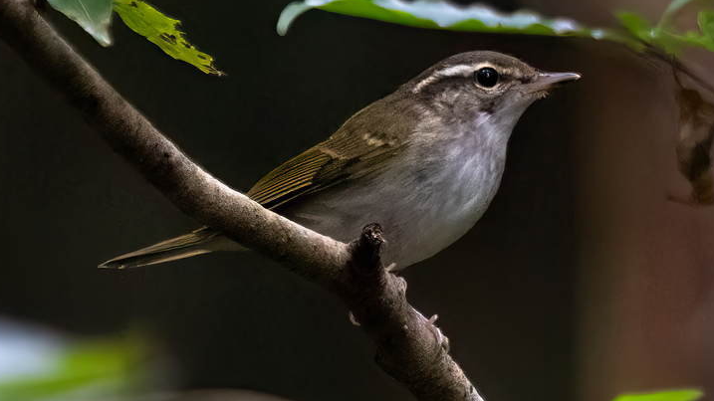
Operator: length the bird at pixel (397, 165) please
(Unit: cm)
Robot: 14 centimetres.
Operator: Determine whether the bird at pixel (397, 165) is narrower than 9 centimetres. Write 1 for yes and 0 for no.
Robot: 1
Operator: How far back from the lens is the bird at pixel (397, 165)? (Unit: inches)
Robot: 11 inches.
